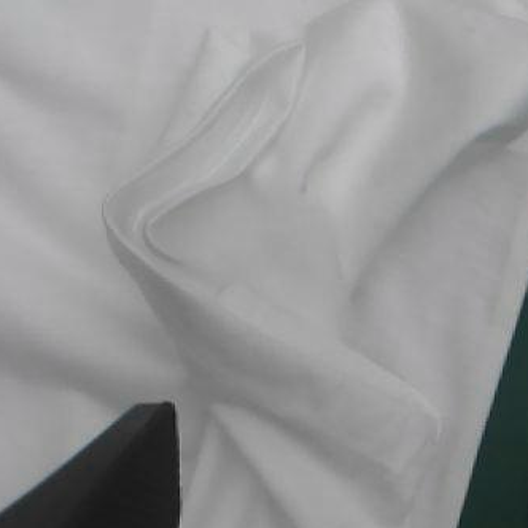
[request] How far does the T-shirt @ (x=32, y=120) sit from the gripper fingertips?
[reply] 17.7 cm
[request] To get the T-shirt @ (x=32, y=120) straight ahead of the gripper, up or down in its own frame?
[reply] up
